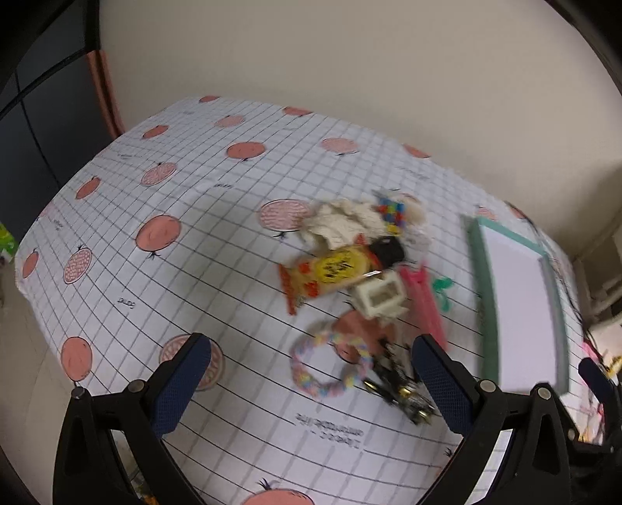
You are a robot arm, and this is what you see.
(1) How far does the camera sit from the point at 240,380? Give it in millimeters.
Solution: 190 mm
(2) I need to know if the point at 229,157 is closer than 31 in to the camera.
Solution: Yes
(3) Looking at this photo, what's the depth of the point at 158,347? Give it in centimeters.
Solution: 19.3 cm
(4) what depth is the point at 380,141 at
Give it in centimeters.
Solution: 42.8 cm
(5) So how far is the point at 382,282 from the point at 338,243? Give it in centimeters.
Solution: 5.6 cm
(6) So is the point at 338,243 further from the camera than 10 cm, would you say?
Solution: Yes
